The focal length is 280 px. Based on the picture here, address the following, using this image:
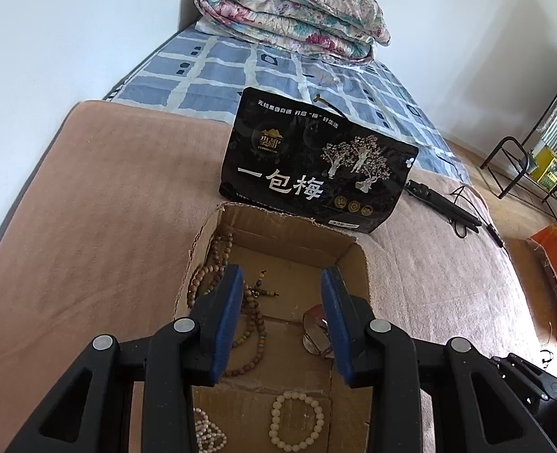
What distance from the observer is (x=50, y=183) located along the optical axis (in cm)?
27.9

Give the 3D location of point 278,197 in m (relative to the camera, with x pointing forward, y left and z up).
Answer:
(0.349, 0.000, 0.037)

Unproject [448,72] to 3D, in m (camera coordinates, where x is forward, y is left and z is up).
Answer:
(1.326, -1.106, 0.969)

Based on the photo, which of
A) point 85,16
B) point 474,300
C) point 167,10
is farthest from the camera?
point 167,10

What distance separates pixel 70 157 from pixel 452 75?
1978mm

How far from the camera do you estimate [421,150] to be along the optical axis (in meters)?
0.683

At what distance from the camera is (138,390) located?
171mm

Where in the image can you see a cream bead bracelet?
(297, 421)

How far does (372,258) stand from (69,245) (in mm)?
396

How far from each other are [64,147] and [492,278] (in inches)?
32.01

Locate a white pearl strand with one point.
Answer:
(208,435)

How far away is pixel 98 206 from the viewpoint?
0.957 feet

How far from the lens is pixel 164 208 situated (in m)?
0.324

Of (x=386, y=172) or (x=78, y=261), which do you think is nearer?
(x=78, y=261)

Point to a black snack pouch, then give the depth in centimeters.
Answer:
[315,162], 33.0 centimeters

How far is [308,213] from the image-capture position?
368mm

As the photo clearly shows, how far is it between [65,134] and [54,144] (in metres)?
0.025

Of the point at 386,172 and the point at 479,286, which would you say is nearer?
the point at 386,172

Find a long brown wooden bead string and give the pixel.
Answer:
(251, 339)

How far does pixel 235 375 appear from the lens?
0.771 feet

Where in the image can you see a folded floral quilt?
(293, 10)

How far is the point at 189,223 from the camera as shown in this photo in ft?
1.062

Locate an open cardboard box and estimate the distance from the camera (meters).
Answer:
(363, 279), 0.280 meters
